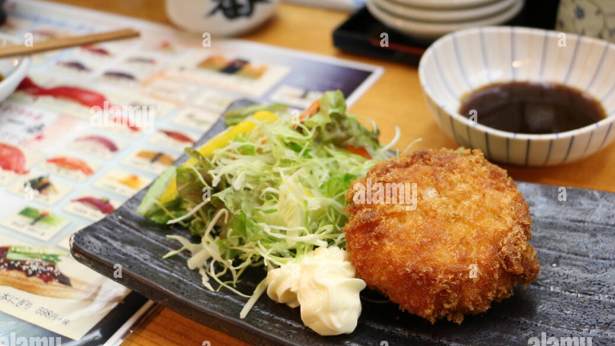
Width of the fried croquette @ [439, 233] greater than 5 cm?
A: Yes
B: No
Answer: A
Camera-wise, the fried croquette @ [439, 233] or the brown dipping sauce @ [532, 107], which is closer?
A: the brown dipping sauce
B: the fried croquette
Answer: B
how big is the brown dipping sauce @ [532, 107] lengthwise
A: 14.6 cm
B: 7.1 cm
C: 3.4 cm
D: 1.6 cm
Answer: B
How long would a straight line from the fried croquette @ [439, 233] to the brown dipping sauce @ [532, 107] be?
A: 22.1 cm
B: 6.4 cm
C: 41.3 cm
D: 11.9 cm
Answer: D
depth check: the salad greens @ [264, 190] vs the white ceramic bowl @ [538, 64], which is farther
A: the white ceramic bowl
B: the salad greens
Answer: A
